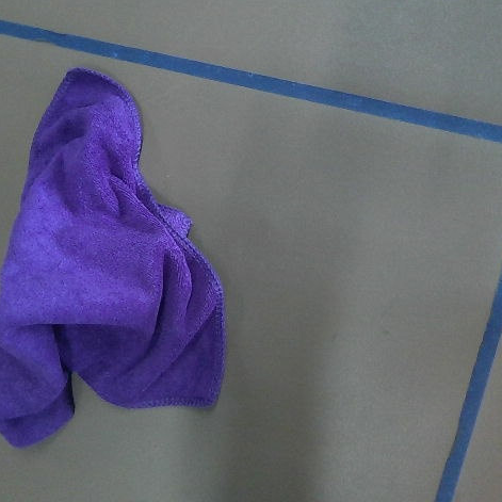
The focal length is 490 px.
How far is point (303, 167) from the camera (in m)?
0.321
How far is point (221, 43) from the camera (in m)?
0.329
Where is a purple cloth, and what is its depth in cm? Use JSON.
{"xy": [111, 300], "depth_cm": 28.3}
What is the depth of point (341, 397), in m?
0.320
